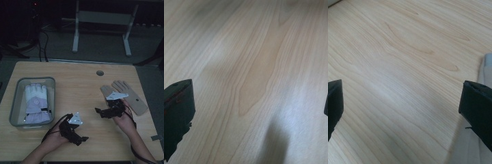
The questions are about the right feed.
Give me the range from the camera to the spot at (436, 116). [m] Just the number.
0.170

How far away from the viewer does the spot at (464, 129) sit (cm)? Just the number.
16.6

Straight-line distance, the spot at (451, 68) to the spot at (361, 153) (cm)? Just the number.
15.1

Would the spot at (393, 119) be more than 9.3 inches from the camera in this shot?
No

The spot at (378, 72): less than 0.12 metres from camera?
No

